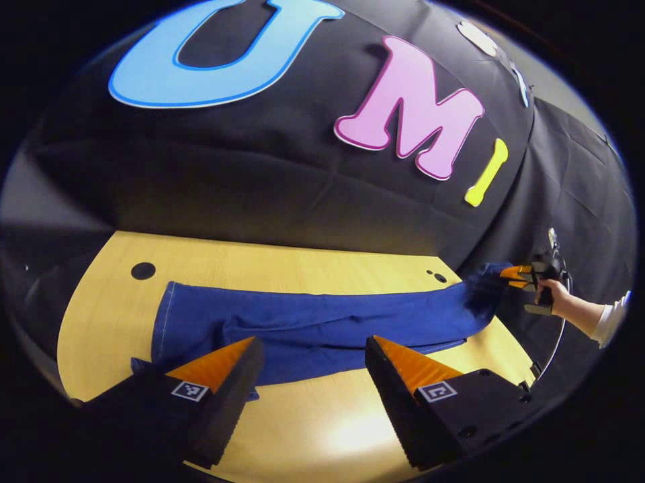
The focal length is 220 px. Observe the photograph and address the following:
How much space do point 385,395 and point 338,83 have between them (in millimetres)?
400

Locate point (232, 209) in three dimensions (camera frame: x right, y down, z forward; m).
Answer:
(-0.173, -0.071, 0.387)

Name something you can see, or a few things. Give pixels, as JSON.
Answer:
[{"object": "wooden table", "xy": [318, 429]}]

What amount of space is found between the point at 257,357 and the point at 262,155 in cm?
31.6

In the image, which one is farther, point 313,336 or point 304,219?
point 304,219

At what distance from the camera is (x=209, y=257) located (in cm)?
40.7

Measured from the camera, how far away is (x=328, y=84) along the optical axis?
0.24 m

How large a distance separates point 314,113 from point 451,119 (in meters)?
0.29

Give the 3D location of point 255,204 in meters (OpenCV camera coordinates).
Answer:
(-0.127, -0.080, 0.391)

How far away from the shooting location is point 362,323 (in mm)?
376

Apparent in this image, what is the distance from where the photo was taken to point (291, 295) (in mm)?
389

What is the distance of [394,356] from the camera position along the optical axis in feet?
0.34

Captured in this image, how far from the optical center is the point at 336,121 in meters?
0.29

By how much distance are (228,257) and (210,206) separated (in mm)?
131

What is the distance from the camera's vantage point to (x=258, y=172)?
336mm

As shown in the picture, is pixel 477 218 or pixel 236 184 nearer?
pixel 236 184

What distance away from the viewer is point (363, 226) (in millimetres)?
511

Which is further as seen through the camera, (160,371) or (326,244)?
(326,244)
